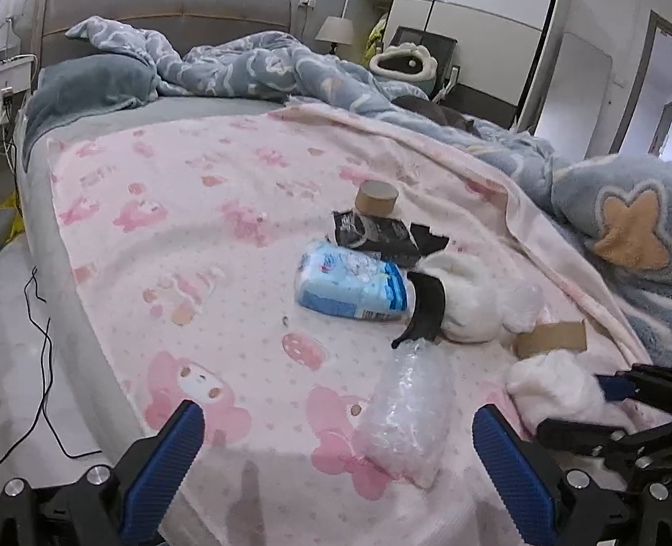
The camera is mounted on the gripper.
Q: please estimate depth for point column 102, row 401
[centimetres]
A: about 16.8 centimetres
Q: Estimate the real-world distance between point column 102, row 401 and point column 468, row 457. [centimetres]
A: about 22.0 centimetres
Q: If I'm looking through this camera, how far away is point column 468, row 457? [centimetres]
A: about 14.4 centimetres
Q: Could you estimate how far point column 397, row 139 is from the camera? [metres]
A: about 0.459 metres
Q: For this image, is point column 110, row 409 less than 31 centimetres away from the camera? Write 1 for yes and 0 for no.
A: 1
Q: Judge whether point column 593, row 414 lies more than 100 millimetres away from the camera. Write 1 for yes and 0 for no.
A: 1
